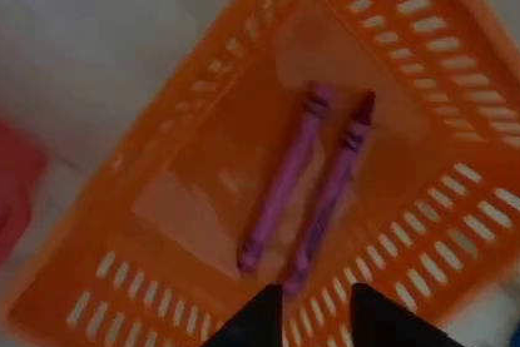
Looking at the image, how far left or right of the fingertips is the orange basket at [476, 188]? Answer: 6.1 centimeters right.
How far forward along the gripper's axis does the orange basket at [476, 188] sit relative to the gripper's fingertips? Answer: 4.8 centimeters.
